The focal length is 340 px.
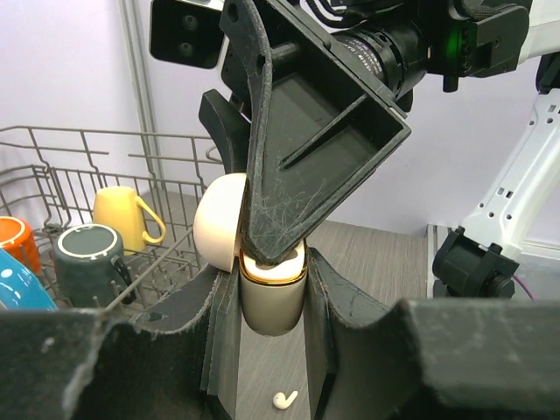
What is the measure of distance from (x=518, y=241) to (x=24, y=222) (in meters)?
0.680

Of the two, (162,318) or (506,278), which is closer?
(162,318)

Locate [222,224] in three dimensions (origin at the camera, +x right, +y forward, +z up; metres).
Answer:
(-0.017, 0.101, -0.004)

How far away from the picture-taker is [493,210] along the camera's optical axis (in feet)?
1.328

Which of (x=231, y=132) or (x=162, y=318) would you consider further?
(x=231, y=132)

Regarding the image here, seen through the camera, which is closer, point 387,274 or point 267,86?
point 267,86

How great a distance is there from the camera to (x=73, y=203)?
2.333ft

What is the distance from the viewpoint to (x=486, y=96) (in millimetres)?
621

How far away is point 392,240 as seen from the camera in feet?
2.313

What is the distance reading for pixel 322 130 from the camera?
135 mm

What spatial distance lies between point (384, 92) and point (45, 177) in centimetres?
71.3

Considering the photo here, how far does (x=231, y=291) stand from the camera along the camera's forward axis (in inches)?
3.80

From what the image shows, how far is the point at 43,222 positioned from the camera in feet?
2.283

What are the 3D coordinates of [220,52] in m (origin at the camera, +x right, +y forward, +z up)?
(-0.039, 0.218, 0.101)

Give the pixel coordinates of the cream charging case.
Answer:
[271, 306]

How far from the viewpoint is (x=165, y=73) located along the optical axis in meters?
0.832

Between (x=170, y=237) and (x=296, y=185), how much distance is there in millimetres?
635

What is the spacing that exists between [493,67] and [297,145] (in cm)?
18.9
